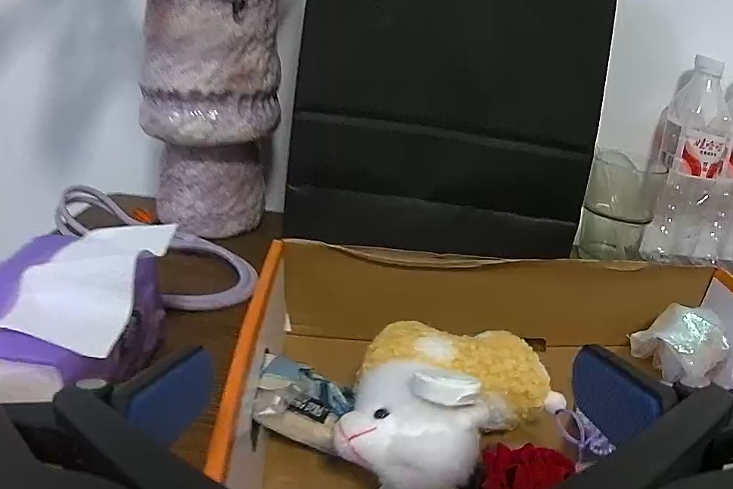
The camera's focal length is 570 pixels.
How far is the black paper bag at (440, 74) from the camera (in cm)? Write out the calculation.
True size ≈ 24.7 cm
Edge pixels: (300, 56), (601, 95)
Size in the image = sqrt((601 - 300)^2 + (95 - 56)^2) = 304 px
Distance from the camera = focal length * true size / size in the image = 570 * 24.7 / 304 = 46.3 cm
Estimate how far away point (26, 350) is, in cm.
21.7
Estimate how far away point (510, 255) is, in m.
0.485
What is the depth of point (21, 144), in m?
0.605
